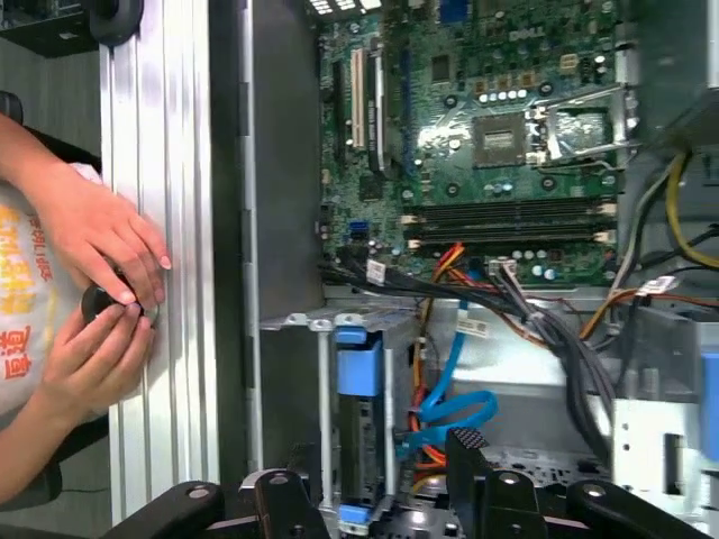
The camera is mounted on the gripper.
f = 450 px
The camera is separated from the disk at x=360, y=382 by 10.2 inches.
The range from the camera to the spot at x=557, y=138 is 13.6 inches.
Of the spot at x=653, y=501 and the spot at x=212, y=191, the more distant from the viewpoint is the spot at x=212, y=191.
